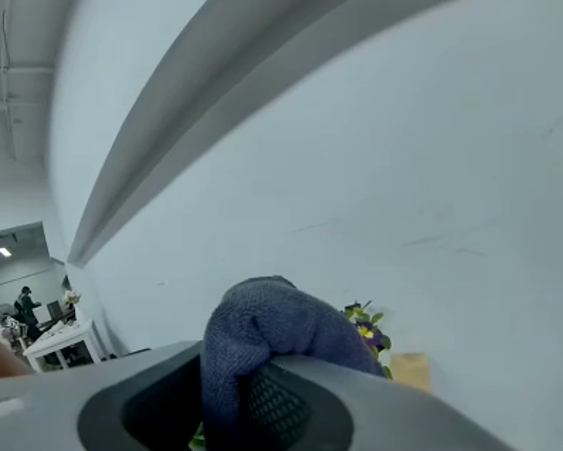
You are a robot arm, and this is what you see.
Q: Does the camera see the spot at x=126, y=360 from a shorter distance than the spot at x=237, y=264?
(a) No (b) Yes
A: b
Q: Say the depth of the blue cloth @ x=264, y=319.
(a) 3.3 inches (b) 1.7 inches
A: a
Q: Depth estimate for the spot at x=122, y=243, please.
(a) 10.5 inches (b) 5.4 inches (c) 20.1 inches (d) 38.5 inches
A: d
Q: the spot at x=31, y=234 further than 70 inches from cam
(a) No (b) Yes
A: b
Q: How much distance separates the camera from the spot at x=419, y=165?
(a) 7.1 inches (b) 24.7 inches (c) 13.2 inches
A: c
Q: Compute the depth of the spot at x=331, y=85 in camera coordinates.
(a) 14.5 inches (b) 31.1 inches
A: a
